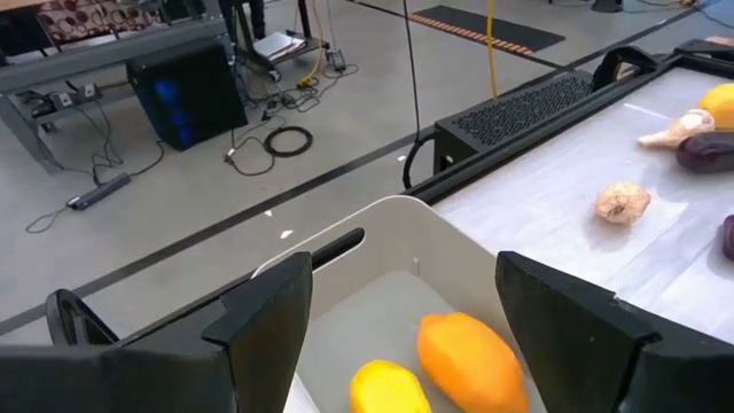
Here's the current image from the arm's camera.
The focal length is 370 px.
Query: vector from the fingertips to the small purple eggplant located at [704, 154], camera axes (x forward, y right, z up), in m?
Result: (0.271, 0.336, 0.077)
